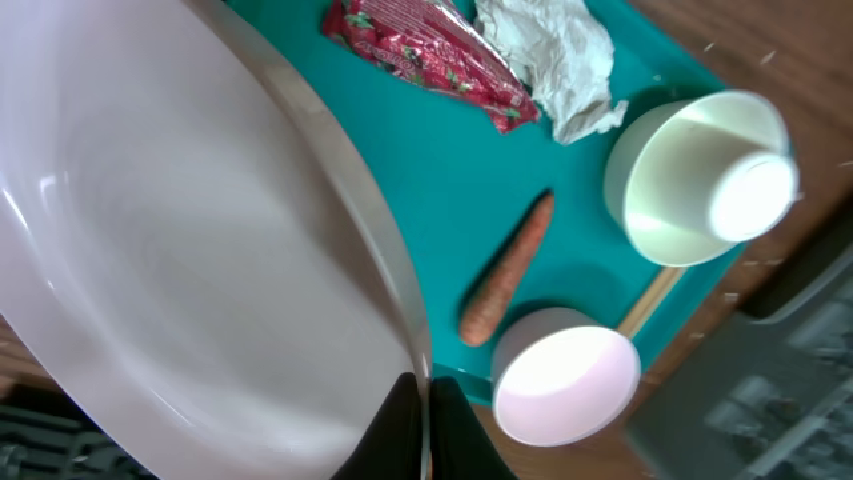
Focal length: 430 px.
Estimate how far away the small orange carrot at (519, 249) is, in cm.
31.6
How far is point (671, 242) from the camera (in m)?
0.299
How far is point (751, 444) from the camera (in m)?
0.352
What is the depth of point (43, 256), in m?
0.148
